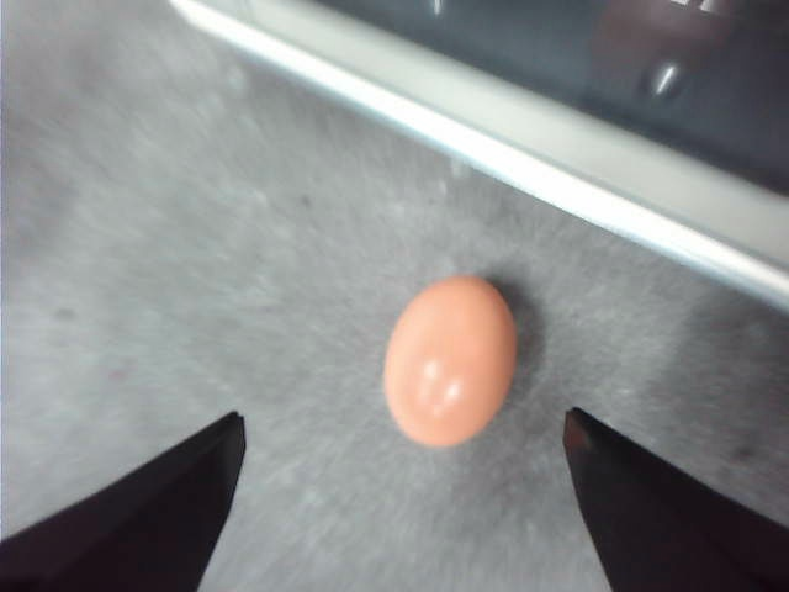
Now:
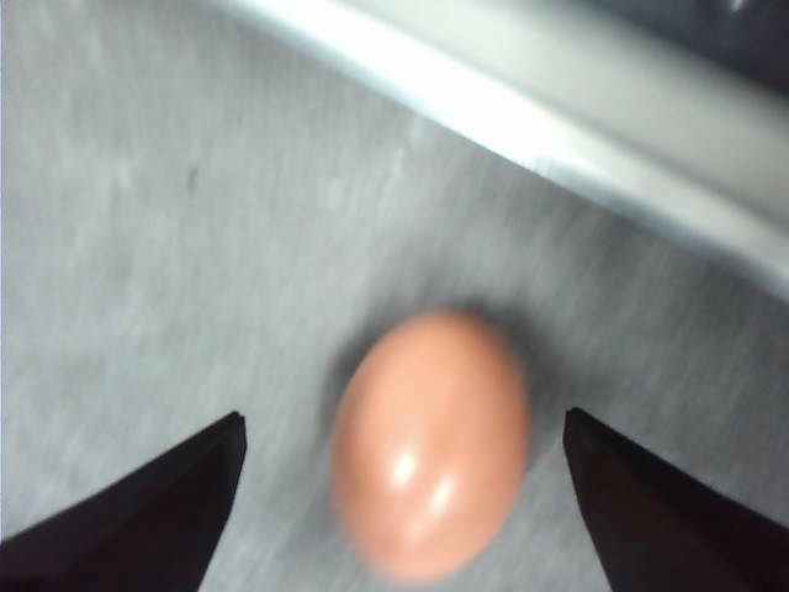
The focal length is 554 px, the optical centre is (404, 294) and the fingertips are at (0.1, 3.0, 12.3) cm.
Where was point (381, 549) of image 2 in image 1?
[417, 422]
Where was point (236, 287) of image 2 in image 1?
[329, 272]
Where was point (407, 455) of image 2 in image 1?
[433, 365]
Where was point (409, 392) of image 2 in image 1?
[435, 326]
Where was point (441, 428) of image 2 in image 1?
[455, 348]
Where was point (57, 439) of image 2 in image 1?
[203, 375]
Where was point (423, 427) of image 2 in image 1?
[443, 347]
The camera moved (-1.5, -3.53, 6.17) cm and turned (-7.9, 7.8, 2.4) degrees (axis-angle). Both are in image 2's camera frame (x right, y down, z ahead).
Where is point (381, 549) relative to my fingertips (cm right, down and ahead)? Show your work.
In image 1: (417, 422)
Lens distortion: small
Corrected for the turn = (417, 422) rotated by (7.9, -7.8, -2.4) degrees = (345, 345)
Parallax in y = 345 - 549 = -204 px
Pixels from centre = 345 - 294 = 51 px
Depth = (focal length * move down - pixels from centre * move ahead) / parallax = (554 * (-3.53) - 51 * 6.17) / (-204) = (-1955.62 - 314.67) / (-204) = -2270.29 / (-204) = 11.1 cm
Right of the camera = (x - centre x) * depth / focal length = (381 - 404) * 11.1 / 554 = -0.5 cm
Down from the camera = (y - centre y) * depth / focal length = (549 - 294) * 11.1 / 554 = 5.1 cm
Offset = (right, down, depth) - fingertips = (-0.5, 5.1, 11.1) - (0.1, 3.0, 12.3) = (-0.6, 2.1, -1.2) cm
Between the fingers? maybe
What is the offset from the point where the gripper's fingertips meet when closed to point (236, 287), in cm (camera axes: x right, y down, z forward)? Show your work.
In image 1: (329, 272)
Lens distortion: small
Corrected for the turn = (329, 272) rotated by (7.9, -7.8, -2.4) degrees = (246, 198)
Parallax in y = 198 - 287 = -89 px
Pixels from centre = 198 - 294 = -96 px
Depth = (focal length * move down - pixels from centre * move ahead) / parallax = (554 * (-3.53) - (-96) * 6.17) / (-89) = (-1955.62 - (-592.32)) / (-89) = -1363.3 / (-89) = 15.3 cm
Right of the camera = (x - centre x) * depth / focal length = (236 - 404) * 15.3 / 554 = -4.6 cm
Down from the camera = (y - centre y) * depth / focal length = (287 - 294) * 15.3 / 554 = -0.2 cm
Offset = (right, down, depth) - fingertips = (-4.6, -0.2, 15.3) - (0.1, 3.0, 12.3) = (-4.7, -3.2, 3.0) cm
Between the fingers? no
